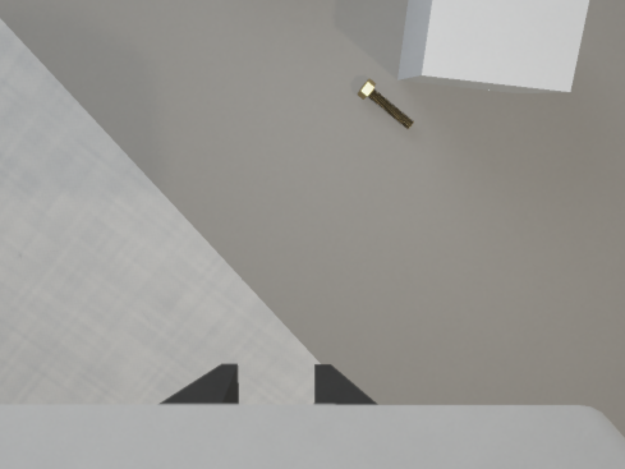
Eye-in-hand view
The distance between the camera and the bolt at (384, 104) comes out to 11.7 inches.
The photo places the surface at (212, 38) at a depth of 11.6 inches.
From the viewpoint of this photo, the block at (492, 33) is 9.3 inches away.
